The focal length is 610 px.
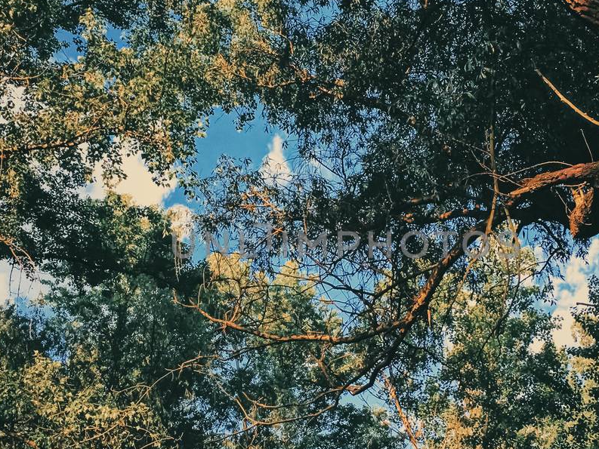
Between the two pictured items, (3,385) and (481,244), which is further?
(3,385)

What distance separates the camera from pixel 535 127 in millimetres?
5500

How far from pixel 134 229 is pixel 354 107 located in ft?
45.4

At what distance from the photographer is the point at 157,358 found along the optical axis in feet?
75.1

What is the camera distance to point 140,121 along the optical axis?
971 centimetres

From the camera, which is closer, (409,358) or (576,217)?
(576,217)

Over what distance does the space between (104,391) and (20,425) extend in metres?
3.18

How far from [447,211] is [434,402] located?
50.6 feet

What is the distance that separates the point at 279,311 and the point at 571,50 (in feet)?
11.5

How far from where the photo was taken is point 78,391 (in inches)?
463

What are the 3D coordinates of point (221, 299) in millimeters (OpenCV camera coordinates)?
(-526, 520, 4276)

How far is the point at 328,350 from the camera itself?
3.99 meters

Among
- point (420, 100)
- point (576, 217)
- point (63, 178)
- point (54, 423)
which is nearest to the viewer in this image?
point (576, 217)

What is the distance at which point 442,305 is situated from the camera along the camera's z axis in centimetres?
477

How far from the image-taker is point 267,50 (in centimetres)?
665

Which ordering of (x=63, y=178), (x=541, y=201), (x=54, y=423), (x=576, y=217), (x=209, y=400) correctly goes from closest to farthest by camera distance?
(x=576, y=217) → (x=541, y=201) → (x=54, y=423) → (x=63, y=178) → (x=209, y=400)

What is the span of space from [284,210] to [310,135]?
1.62 meters

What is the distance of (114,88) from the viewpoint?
9834 mm

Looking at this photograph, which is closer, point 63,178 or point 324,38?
point 324,38

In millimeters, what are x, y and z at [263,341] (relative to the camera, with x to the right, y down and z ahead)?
(-223, 769, 4019)

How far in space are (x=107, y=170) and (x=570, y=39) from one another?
7.40m

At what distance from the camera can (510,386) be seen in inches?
842

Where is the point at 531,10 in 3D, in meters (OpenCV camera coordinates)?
(2.23, -2.04, 5.77)
